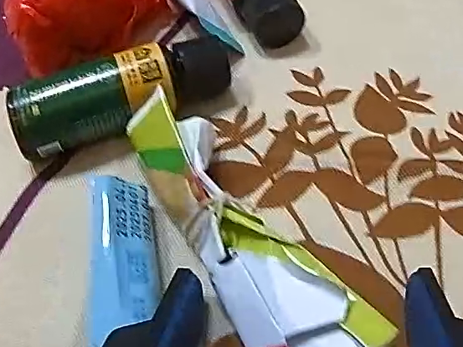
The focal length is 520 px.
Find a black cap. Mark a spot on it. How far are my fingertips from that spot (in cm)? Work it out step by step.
Where the fingertips would meet: at (310, 295), depth ≈ 12.9 cm
Black cap: at (199, 61), depth ≈ 15.5 cm
Forward = object depth − fingertip depth = 15.5 − 12.9 = 2.6 cm
Right of the fingertips ≈ -3.4 cm
Down from the fingertips ≈ -6.5 cm
Total distance = √(forward² + right² + down²) = √(2.6² + (-3.4)² + (-6.5)²) = 7.8 cm
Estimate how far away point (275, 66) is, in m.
0.18
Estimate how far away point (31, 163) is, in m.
0.15
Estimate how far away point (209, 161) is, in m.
0.15
